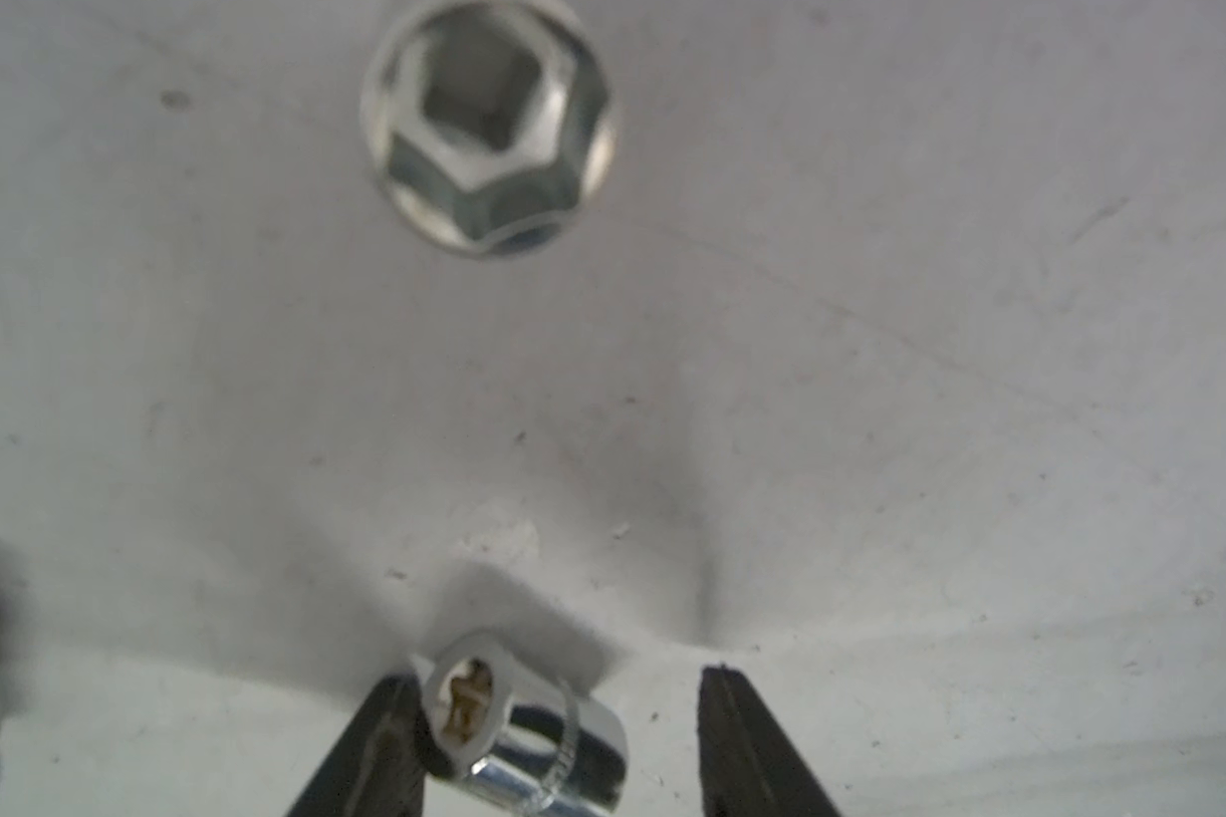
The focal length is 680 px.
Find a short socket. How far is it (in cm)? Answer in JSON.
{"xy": [526, 738], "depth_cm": 8.6}
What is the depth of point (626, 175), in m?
0.063
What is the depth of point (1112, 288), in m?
0.079
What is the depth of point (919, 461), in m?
0.090
